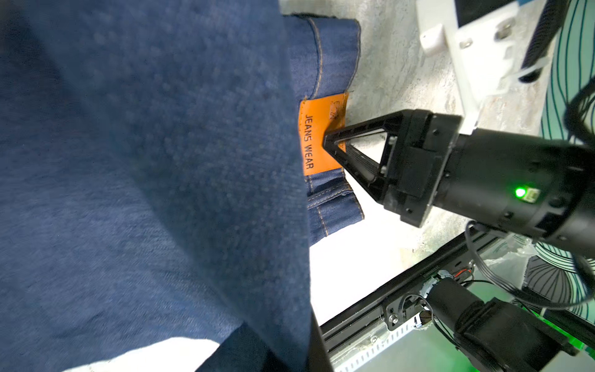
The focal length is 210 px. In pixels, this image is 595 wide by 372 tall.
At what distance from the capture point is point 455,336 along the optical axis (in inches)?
11.68

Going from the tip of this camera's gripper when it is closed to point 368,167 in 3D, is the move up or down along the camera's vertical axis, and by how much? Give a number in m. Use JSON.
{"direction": "up", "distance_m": 0.068}

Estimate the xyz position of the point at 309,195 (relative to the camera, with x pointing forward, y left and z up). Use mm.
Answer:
(200, -15, -6)

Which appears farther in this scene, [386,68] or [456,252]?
[456,252]

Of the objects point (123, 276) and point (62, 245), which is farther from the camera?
point (123, 276)

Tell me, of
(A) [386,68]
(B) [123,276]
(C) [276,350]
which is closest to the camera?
(C) [276,350]

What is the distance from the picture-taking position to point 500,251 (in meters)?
0.41

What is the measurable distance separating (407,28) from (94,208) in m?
0.30

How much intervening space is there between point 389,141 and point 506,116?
287 millimetres

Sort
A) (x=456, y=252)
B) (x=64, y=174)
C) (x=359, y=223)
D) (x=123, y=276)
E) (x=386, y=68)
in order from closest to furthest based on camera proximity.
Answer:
(x=64, y=174) → (x=123, y=276) → (x=386, y=68) → (x=359, y=223) → (x=456, y=252)

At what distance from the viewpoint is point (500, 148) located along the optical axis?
0.422 feet

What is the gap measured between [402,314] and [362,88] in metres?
0.34

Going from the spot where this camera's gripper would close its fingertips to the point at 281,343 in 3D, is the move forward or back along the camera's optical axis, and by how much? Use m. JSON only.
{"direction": "back", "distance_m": 0.029}

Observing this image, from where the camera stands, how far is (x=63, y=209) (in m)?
0.12

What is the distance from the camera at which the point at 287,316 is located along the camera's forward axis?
2.84 inches

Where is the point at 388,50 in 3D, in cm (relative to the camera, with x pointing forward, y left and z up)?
(20.7, -9.4, 12.9)

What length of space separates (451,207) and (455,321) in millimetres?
262

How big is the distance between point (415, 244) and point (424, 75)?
8.81 inches

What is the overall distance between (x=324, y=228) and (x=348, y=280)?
14.0 cm

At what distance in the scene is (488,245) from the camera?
39.4 cm

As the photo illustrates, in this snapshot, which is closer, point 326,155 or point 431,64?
point 326,155

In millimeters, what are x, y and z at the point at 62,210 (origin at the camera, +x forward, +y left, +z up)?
(124, 139, -12)

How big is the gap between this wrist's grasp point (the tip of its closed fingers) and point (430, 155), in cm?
11.1

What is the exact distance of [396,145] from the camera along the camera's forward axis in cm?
14.5

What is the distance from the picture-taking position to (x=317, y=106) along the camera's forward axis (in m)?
0.18

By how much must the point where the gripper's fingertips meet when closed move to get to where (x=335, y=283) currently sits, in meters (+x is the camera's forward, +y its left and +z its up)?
(0.195, -0.057, -0.073)

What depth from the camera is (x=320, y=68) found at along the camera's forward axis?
163 millimetres
